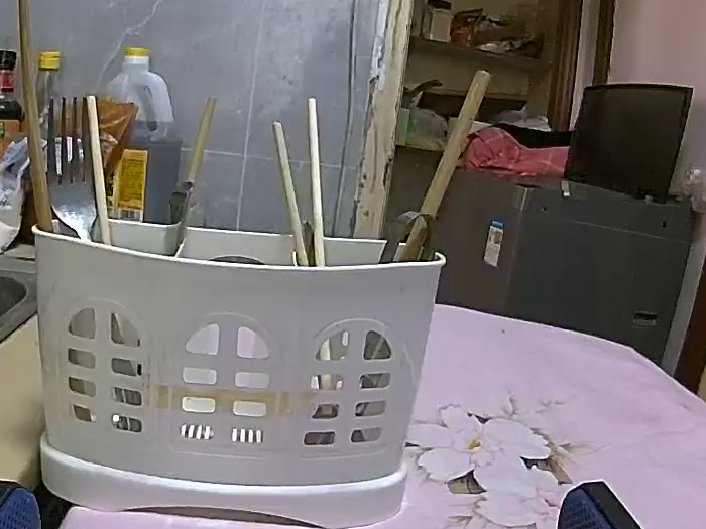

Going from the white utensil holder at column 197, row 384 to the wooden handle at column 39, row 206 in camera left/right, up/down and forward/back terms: 3.0 inches to the left, 3.1 inches up and 0.2 inches forward.
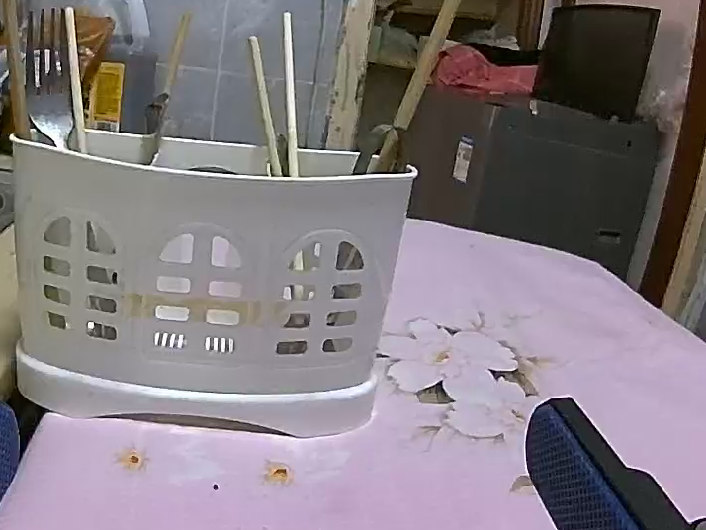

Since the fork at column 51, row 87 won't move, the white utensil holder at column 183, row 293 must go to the left in the image to meet it.
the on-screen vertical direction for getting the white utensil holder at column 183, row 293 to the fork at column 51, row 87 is up
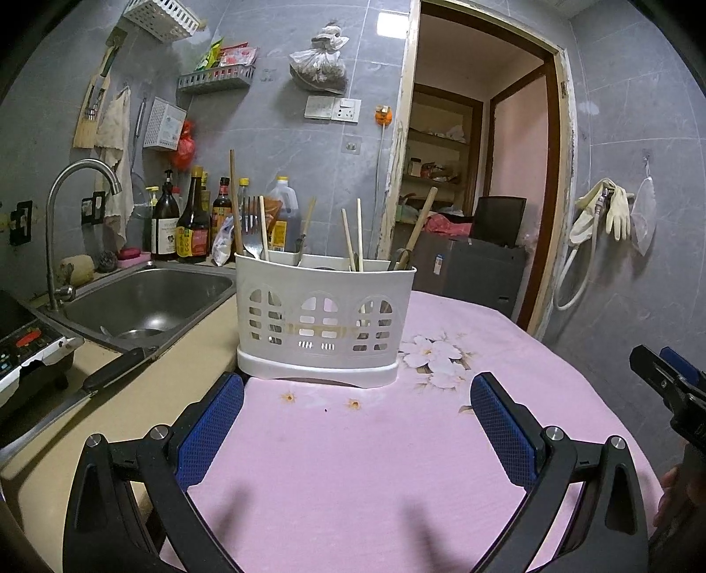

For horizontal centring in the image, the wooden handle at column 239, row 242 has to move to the right.
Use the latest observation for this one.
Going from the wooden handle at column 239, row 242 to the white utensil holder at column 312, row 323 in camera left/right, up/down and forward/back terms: 3.1 inches to the right, 3.2 inches down and 0.1 inches back.
